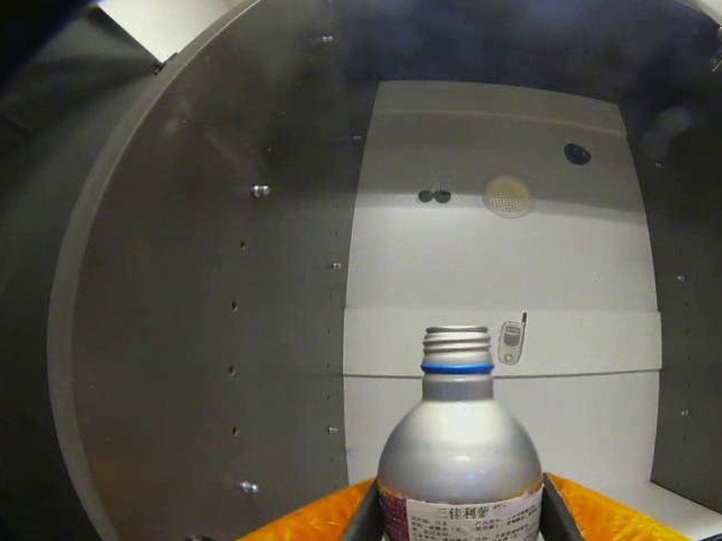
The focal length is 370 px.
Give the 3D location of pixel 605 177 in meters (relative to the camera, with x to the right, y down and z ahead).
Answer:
(0.277, -0.139, 0.346)

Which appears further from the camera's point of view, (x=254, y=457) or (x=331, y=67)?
(x=331, y=67)

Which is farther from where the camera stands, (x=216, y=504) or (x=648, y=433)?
(x=648, y=433)

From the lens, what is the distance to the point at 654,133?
29.4cm

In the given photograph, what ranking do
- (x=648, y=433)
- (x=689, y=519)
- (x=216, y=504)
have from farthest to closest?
(x=648, y=433) > (x=689, y=519) > (x=216, y=504)

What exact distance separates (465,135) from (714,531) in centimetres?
53.3

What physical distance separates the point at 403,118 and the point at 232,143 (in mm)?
321

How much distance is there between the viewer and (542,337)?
29.6 cm

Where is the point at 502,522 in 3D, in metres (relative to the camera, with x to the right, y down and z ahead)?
(0.037, 0.086, 0.077)

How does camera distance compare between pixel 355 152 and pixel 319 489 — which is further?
pixel 355 152

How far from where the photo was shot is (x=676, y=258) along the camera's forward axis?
10.40 inches

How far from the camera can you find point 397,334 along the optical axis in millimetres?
324

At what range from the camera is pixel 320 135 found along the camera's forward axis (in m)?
0.265

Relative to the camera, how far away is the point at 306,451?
0.216 meters

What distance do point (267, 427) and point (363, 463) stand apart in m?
0.170

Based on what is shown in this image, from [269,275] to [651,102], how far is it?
1.536 ft

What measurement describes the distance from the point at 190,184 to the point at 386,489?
0.465ft

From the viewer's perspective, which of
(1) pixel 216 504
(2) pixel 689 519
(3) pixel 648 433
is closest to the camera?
(1) pixel 216 504

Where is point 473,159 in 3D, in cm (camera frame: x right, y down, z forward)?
(11.8, -14.6, 37.9)

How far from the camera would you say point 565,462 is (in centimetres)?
25.9

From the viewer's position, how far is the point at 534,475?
89 millimetres

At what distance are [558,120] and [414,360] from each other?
0.385m

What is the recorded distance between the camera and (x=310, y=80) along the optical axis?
22.5 cm
